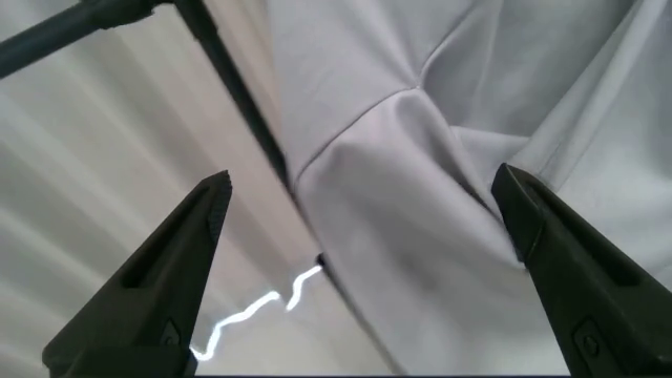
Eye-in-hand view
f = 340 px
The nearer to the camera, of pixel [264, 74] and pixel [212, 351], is pixel [264, 74].
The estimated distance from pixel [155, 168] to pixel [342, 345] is 82.2 cm.
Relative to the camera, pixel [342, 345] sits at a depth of 115.0 cm.
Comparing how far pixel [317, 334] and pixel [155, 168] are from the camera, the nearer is pixel [155, 168].
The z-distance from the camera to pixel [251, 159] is 111.0 cm.
